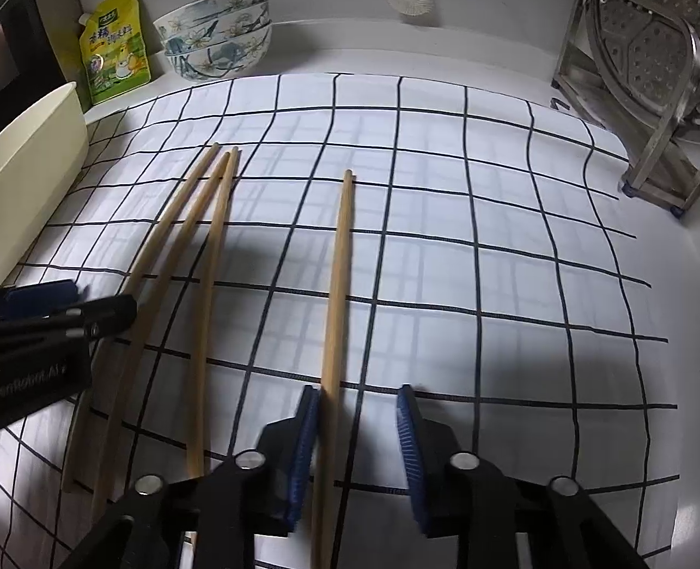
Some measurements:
**Question:** How much farther from the camera is the spot at column 351, row 188 than the lone pale wooden chopstick at column 338, row 288? Measure in mm. A rough figure will do.
**Answer:** 38 mm

**Question:** Where along the depth axis is the spot at column 415, row 455, counting from the camera? Measure in mm. A rough figure will do.
**Answer:** 80 mm

**Question:** Which is more close to camera, the spot at column 529, row 111 or the spot at column 475, row 485?
**Answer:** the spot at column 475, row 485

**Question:** Depth-wise, the spot at column 600, row 465 or the spot at column 278, row 53: which comes first?
**Answer:** the spot at column 600, row 465

**Question:** Find the distance between the spot at column 445, row 541 and the camera. Measure in mm. A rough figure will do.
**Answer:** 92 mm

**Question:** If you measured straight from the spot at column 600, row 465 to the lone pale wooden chopstick at column 338, row 288 with a ruler, what would you get? Measure in mm. A rough figure will do.
**Answer:** 147 mm

**Question:** Measure how far the spot at column 415, row 455 and the spot at column 529, row 111 are from each other. Measure in mm. A rough figure will do.
**Answer:** 233 mm

